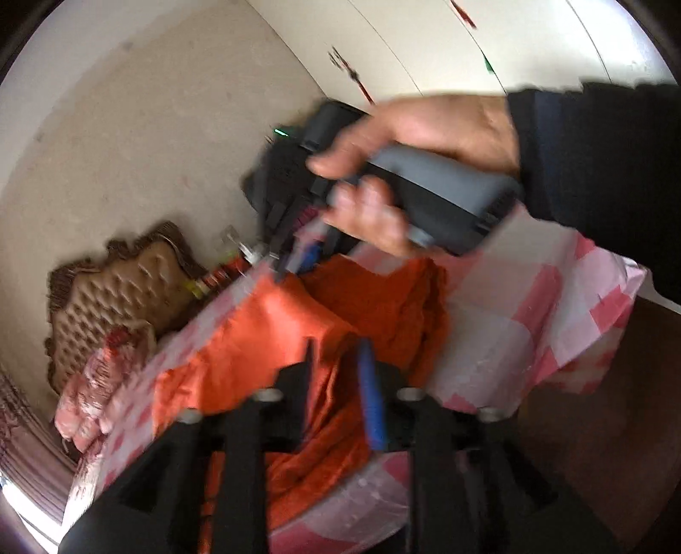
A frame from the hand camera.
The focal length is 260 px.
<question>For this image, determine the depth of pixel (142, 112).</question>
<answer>109.8 centimeters from the camera.</answer>
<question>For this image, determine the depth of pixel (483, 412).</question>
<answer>7.0 centimeters from the camera.</answer>
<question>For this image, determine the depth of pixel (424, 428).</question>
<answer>6.5 centimeters from the camera.</answer>
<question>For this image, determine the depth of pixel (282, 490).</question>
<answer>12.3 centimeters from the camera.</answer>
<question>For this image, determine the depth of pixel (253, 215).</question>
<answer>156.8 centimeters from the camera.</answer>
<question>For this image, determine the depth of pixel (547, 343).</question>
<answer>11.2 centimeters from the camera.</answer>
